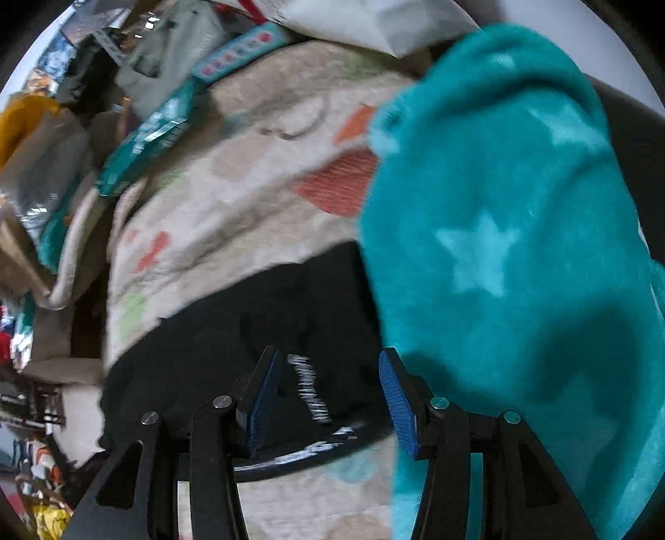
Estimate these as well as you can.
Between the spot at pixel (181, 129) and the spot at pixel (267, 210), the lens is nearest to the spot at pixel (267, 210).
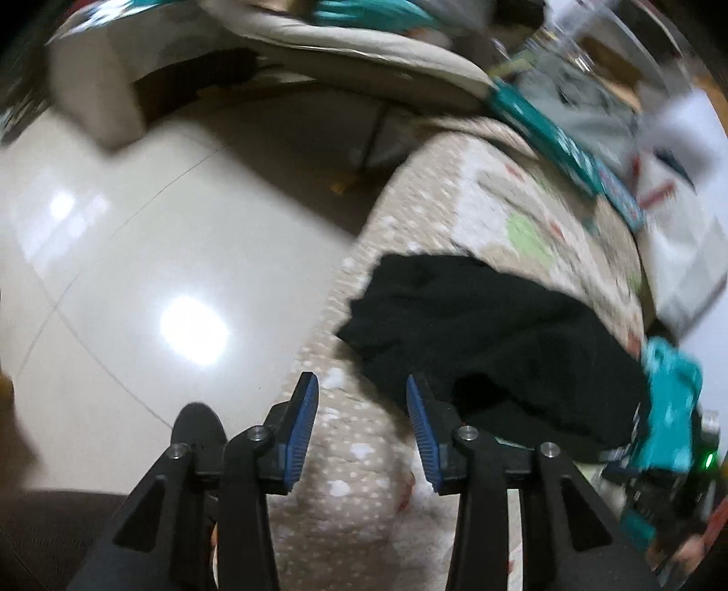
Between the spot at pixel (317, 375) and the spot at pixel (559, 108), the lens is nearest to the spot at pixel (317, 375).
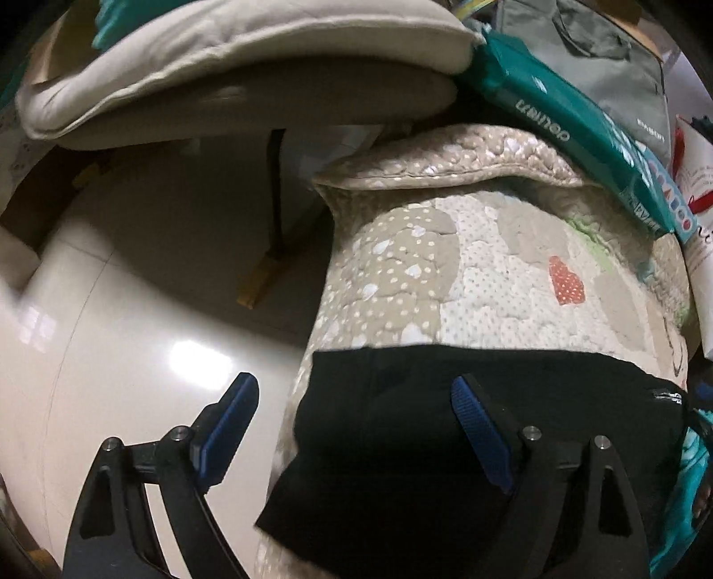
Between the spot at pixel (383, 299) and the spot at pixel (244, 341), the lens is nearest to the spot at pixel (383, 299).
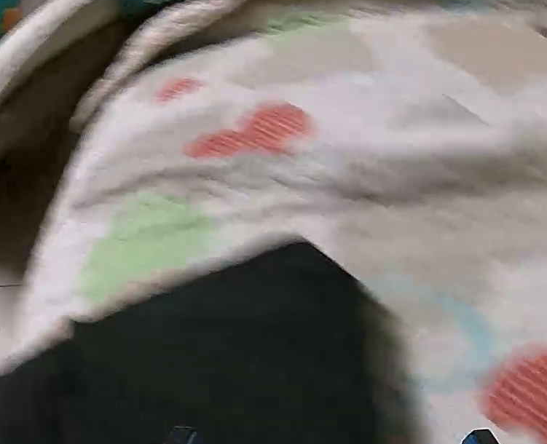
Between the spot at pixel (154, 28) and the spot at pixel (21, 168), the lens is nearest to the spot at pixel (154, 28).
